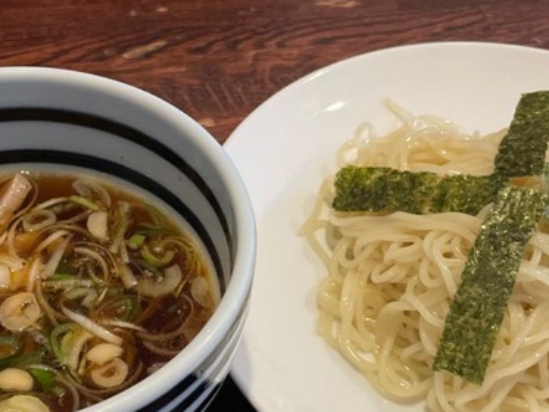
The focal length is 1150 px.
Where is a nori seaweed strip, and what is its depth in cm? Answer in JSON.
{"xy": [489, 281], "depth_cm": 39.1}
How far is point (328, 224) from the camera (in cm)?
43.3
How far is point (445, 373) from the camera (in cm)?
39.1
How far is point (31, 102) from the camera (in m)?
0.34
